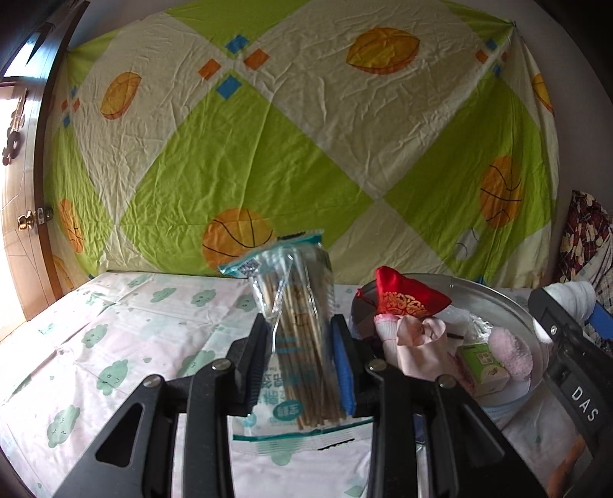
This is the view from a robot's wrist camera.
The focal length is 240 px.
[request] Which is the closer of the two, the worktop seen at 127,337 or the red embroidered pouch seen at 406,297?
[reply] The red embroidered pouch
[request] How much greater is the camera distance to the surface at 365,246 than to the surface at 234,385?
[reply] 35.4 centimeters
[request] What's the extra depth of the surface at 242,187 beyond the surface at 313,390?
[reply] 27.9 centimeters
